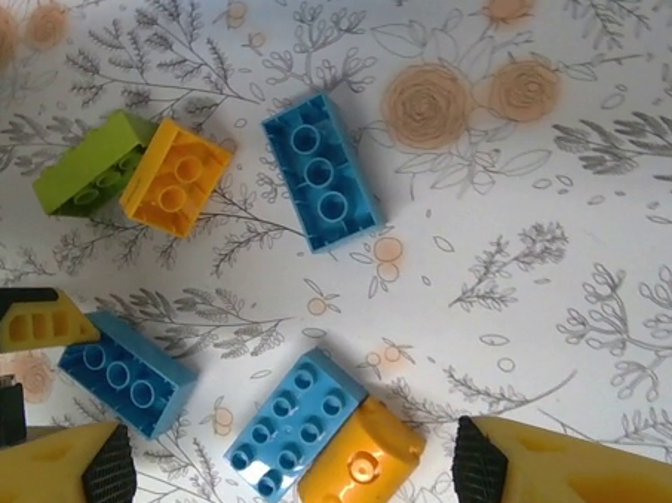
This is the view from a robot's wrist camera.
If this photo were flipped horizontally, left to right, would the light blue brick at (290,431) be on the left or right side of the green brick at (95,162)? left
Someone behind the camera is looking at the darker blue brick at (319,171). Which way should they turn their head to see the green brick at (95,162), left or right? left
